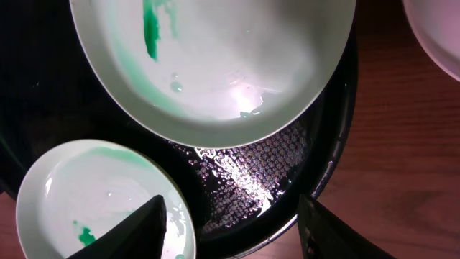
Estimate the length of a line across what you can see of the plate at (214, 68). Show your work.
Real size ≈ 17.3 cm
Edges: (96, 74), (332, 74)
Size in the image = 332 − 96 = 236 px
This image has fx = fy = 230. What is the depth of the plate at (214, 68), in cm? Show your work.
Distance = focal length × real size / size in the image = 230 × 17.3 / 236 = 16.9 cm
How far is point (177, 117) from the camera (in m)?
0.196
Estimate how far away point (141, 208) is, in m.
0.079
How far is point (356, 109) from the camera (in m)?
0.174
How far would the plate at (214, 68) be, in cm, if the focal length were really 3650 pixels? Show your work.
Distance = focal length × real size / size in the image = 3650 × 17.3 / 236 = 267.6 cm
